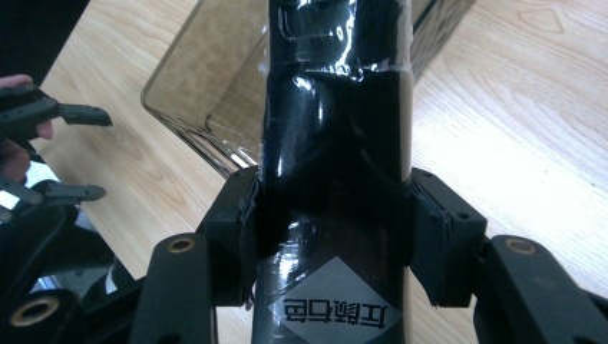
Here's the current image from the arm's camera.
[INFO] depth of point (297, 323): 3in
[INFO] distance from the glossy black wrapped pack located at (333, 144) to point (591, 82): 9in
[INFO] camera-to-glossy black wrapped pack located at (333, 144) distance: 3in
[INFO] closer to viewer point (429, 136) vs point (385, 221): point (385, 221)
[INFO] point (591, 82)-point (30, 264) closer to camera: point (591, 82)
[INFO] farther object (point (220, 327) | point (105, 92)): point (105, 92)
